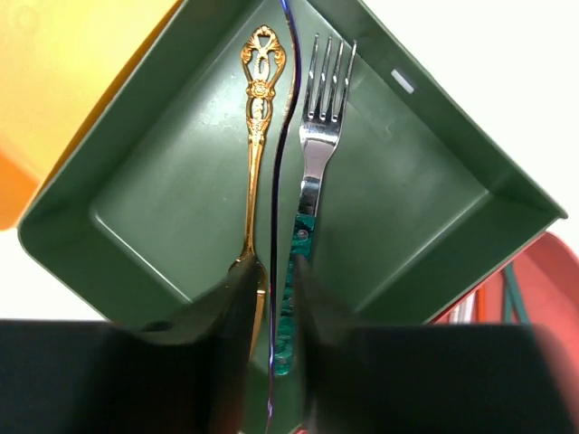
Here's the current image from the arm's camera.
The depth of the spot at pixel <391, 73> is 0.182 metres.
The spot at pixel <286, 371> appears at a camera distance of 0.243 metres.
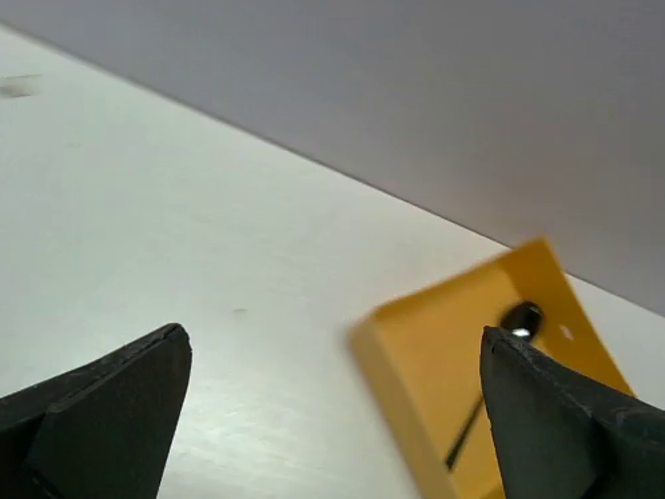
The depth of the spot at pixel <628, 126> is 0.387 metres.
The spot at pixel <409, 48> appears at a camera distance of 0.385 metres.
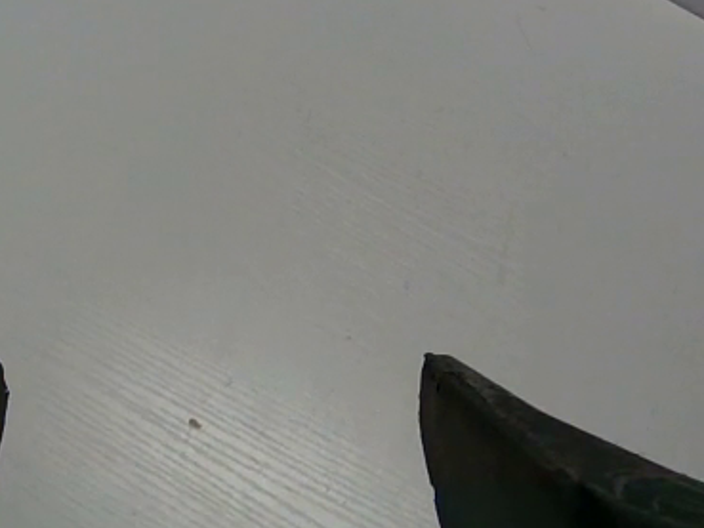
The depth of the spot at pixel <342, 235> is 0.456 metres.
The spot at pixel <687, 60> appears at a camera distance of 0.621 metres.
